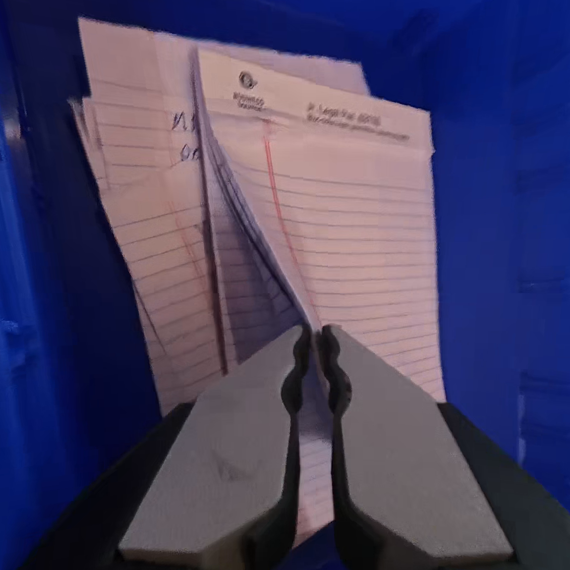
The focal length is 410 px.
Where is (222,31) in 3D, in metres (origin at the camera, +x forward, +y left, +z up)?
(0.193, 0.023, 0.097)

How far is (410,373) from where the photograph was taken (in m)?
0.213

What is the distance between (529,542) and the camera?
0.055 meters

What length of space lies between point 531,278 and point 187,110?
0.538ft

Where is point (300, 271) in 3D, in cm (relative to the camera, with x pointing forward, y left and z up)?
(18.7, -0.9, 0.3)

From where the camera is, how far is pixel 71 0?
0.168 meters

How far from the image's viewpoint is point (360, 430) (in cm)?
8.2

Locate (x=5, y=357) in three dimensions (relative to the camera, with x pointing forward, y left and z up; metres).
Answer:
(0.082, 0.053, -0.016)

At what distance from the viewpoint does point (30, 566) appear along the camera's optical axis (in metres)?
0.058

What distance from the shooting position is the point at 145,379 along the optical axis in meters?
0.159

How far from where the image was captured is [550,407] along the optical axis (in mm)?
172

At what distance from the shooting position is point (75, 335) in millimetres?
151

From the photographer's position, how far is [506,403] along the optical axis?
191 millimetres
